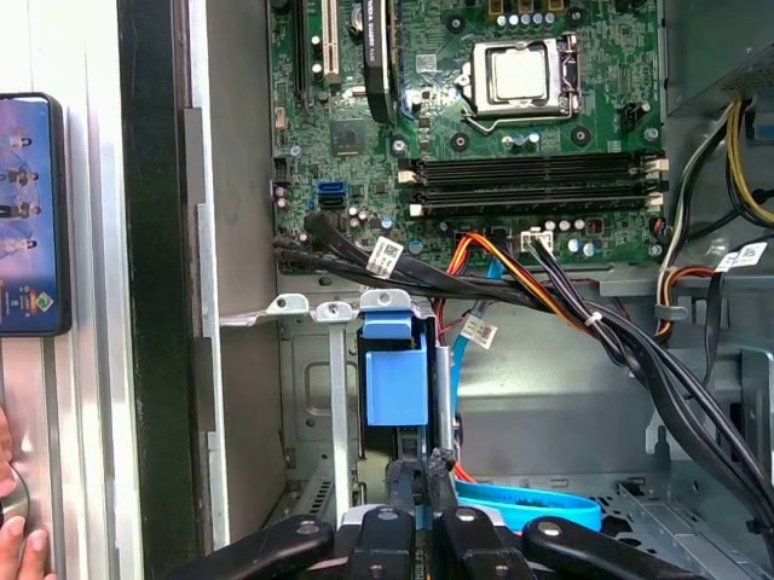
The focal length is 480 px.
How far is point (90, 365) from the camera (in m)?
0.339
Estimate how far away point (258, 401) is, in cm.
27.0
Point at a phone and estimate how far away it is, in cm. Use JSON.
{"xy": [33, 184], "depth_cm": 32.4}
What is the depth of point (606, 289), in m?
0.306
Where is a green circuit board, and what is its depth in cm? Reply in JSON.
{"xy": [329, 139], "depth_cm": 30.6}
